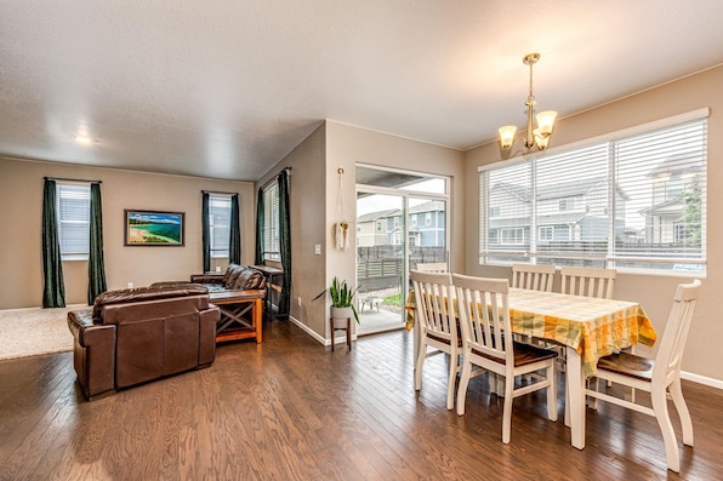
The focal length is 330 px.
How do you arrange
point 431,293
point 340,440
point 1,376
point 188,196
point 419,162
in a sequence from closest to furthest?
point 340,440
point 431,293
point 1,376
point 419,162
point 188,196

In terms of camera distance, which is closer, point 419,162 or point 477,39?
point 477,39

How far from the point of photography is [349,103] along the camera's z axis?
11.6ft

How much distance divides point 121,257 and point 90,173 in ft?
5.57

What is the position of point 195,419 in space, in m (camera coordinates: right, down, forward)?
(-1.16, 1.26, 2.31)

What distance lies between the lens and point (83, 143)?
5.00 metres

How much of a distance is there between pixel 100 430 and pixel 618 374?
3.29 meters

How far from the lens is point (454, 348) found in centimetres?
239

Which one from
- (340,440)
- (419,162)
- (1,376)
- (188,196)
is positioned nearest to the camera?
(340,440)

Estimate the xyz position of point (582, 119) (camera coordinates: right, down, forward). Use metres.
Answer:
(2.50, -1.37, 3.65)

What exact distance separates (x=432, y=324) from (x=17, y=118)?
17.3 ft

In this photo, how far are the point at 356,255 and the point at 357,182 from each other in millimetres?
957

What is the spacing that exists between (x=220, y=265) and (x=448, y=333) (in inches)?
253

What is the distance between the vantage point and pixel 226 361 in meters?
3.48

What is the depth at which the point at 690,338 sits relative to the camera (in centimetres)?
285

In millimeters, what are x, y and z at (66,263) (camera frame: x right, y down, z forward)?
(-5616, 440, 6352)

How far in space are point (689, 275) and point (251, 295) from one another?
452cm

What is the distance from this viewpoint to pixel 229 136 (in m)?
4.64

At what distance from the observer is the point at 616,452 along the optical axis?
1.85 m

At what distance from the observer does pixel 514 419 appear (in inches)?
88.9

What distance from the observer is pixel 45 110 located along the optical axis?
3.76 m

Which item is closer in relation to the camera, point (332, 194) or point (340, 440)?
point (340, 440)

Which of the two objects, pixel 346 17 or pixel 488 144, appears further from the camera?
pixel 488 144
